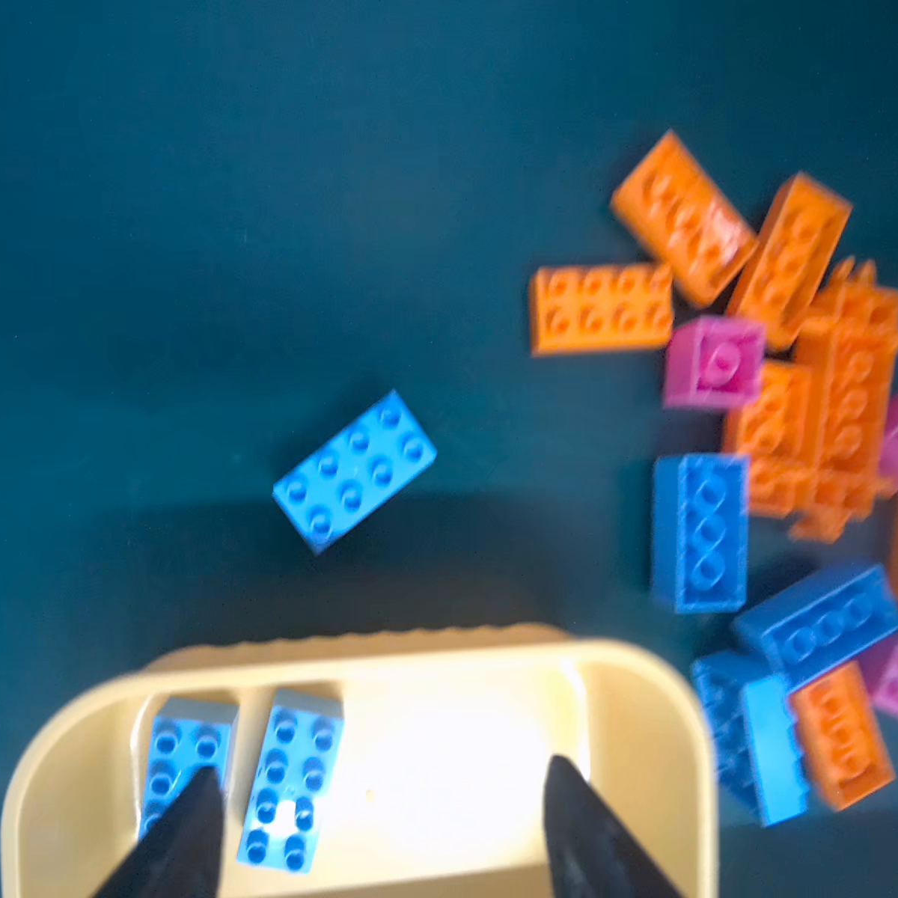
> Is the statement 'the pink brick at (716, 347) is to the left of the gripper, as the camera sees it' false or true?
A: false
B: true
A
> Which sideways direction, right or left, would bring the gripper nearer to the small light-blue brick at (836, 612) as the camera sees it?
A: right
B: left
A
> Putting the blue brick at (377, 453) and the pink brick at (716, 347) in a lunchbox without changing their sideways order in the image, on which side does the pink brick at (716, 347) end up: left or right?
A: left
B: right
B
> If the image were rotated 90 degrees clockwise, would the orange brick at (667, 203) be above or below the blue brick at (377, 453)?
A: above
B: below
B
